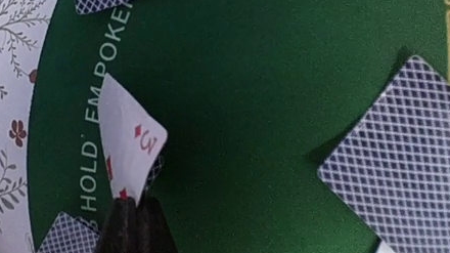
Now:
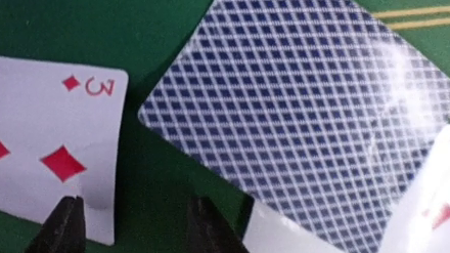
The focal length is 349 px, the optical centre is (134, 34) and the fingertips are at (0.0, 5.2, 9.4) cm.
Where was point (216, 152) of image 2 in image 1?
[364, 205]
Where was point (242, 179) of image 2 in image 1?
[378, 227]
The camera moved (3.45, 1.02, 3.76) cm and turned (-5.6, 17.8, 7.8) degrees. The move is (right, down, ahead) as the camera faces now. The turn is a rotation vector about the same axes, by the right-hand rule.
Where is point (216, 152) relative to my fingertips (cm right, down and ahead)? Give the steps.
Same point in image 1: (364, 205)
Lens distortion: too large to triangulate
Depth by eye ≈ 8.7 cm
Right of the camera ≈ 2.2 cm
Down from the camera ≈ 3.1 cm
From the fingertips = (right, down, depth) − fingertips = (2.2, 3.1, 8.7) − (0.0, 5.2, 9.4) = (2.2, -2.1, -0.7) cm
Would closing now pinch that exact spot? no
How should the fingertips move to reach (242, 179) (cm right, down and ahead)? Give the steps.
Same point in image 1: (378, 227)
Lens distortion: too large to triangulate
Depth by eye ≈ 8.4 cm
Right of the camera ≈ 2.9 cm
Down from the camera ≈ 3.8 cm
From the fingertips = (right, down, depth) − fingertips = (2.9, 3.8, 8.4) − (0.0, 5.2, 9.4) = (2.9, -1.4, -1.0) cm
Would closing now pinch that exact spot? maybe
